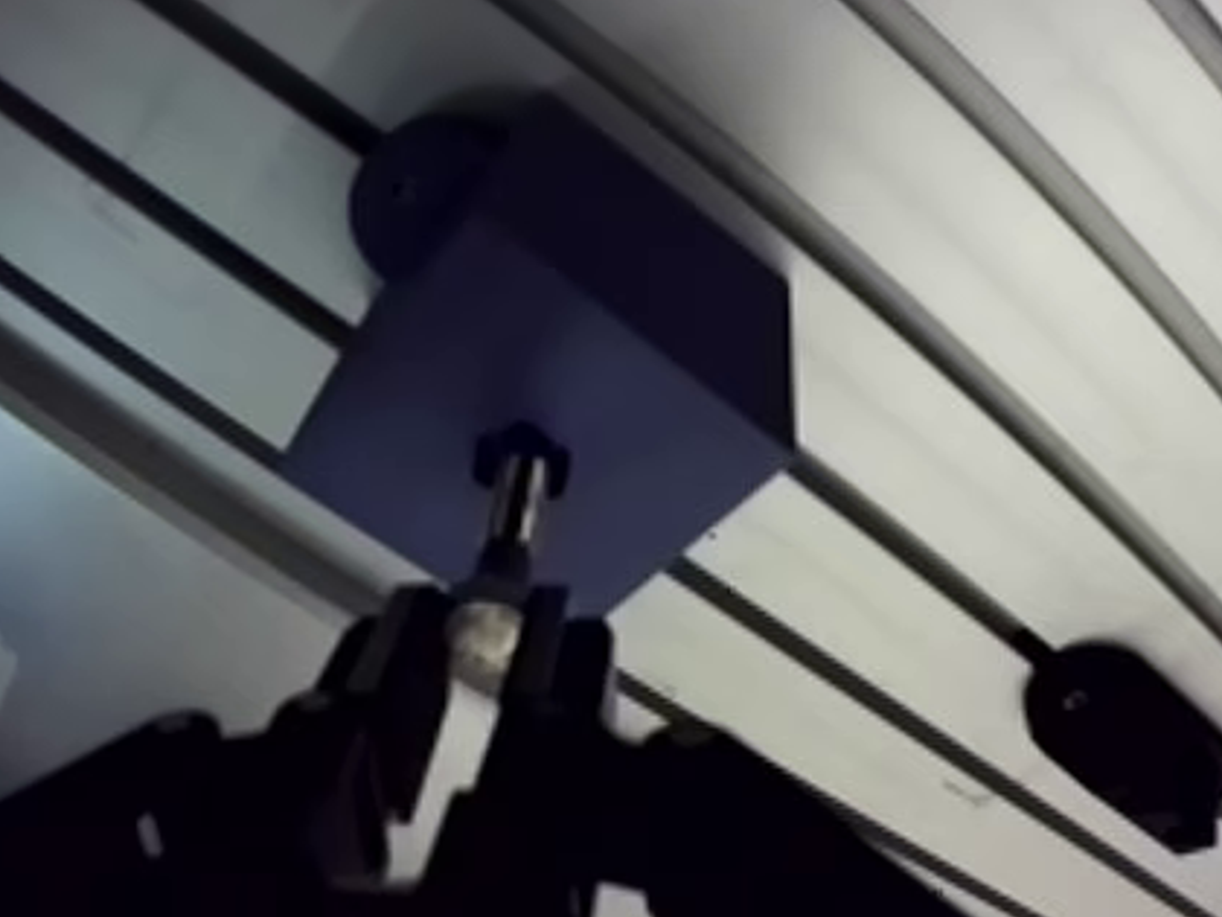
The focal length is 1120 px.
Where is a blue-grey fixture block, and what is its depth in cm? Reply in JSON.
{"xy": [583, 315], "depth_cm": 19.1}
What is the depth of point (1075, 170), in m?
0.237
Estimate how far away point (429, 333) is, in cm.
19.4
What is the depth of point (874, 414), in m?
0.284
